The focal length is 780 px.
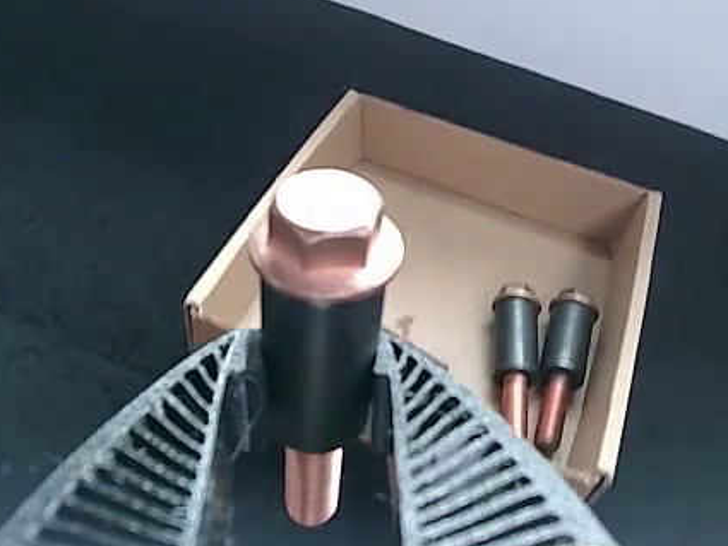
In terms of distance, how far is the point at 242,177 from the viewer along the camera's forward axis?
38.4 cm

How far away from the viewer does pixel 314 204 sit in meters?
0.11

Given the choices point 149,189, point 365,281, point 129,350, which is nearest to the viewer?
point 365,281

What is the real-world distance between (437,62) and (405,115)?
0.12 metres

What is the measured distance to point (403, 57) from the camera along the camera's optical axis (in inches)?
18.54

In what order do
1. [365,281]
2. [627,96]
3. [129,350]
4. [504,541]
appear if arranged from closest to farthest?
[504,541] < [365,281] < [129,350] < [627,96]

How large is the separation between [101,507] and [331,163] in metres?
0.29

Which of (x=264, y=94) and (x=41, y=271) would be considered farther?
(x=264, y=94)

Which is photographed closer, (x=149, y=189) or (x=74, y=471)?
(x=74, y=471)

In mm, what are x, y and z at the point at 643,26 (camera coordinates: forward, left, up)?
(432, -155, 137)

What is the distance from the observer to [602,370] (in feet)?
1.01

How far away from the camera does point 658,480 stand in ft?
1.04

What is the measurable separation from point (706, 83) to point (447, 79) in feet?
0.47

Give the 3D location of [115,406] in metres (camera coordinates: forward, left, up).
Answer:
(0.298, 0.095, -0.051)

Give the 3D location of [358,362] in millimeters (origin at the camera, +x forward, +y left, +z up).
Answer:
(124, 1, -14)

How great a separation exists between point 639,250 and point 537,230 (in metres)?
0.06

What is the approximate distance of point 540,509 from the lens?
0.09m

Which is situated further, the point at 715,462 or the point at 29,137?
the point at 29,137

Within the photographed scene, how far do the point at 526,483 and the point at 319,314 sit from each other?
3.6 cm

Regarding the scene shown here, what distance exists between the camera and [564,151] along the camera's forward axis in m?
0.43

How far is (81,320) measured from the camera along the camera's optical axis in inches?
12.50

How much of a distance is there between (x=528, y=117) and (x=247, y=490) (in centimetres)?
26.8

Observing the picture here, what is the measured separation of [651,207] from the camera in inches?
13.65
